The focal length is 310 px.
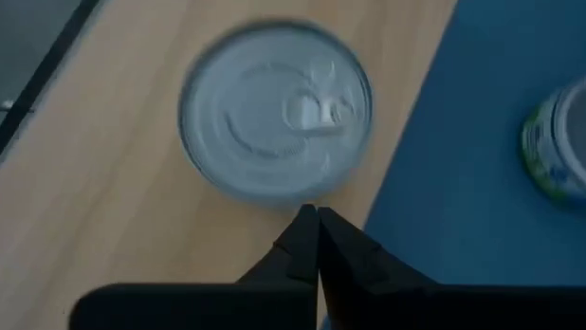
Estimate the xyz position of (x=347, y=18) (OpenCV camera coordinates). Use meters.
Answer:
(0.031, -0.082, 0.172)

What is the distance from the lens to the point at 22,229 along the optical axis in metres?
0.160

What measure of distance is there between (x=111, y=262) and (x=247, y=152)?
0.094 metres

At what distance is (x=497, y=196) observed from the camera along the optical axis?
0.625 feet

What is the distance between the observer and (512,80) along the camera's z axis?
0.205 m

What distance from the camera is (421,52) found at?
0.166m

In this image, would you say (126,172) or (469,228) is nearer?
(126,172)

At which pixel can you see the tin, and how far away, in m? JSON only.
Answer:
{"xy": [275, 109], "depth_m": 0.134}

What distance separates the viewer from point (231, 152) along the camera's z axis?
0.434 ft

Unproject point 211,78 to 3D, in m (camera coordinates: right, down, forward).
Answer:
(-0.037, -0.039, 0.140)

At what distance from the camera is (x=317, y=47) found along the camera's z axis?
139mm

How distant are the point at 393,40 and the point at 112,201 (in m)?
0.174

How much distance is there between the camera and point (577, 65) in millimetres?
203

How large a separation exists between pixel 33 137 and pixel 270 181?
0.144 m

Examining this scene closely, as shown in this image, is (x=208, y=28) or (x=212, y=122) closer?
(x=212, y=122)

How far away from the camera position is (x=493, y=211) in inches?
7.43

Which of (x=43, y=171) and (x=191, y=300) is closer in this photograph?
(x=191, y=300)

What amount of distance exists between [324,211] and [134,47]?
0.502ft
